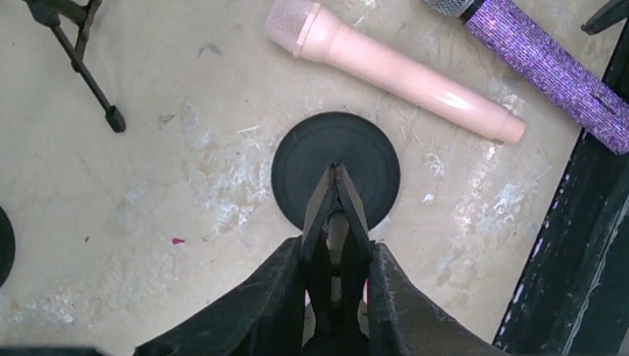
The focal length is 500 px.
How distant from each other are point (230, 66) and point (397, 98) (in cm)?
14.9

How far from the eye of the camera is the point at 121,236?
44.7 cm

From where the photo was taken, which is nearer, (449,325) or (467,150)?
(449,325)

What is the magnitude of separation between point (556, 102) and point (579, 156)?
0.190ft

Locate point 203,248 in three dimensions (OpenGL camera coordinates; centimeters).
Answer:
(-9.5, -6.1, -44.7)

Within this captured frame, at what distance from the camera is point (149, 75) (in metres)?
0.440

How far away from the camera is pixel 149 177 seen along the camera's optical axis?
0.444 meters

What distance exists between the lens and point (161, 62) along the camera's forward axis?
44.0cm

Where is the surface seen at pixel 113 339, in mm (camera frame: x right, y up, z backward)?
(-172, -139, -451)

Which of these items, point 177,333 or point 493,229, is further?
point 493,229

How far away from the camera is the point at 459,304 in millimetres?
447

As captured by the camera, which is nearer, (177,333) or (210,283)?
(177,333)

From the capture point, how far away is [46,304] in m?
0.450

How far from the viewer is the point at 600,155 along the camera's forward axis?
1.428 ft

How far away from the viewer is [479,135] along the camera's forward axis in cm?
44.0

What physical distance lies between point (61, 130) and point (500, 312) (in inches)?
16.44

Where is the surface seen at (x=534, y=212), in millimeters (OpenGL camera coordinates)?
(202, -32, -443)

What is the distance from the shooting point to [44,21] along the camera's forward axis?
354 millimetres

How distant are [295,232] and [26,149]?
23.7 cm

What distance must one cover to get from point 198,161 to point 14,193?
0.156m

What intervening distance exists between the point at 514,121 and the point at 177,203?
11.73 inches
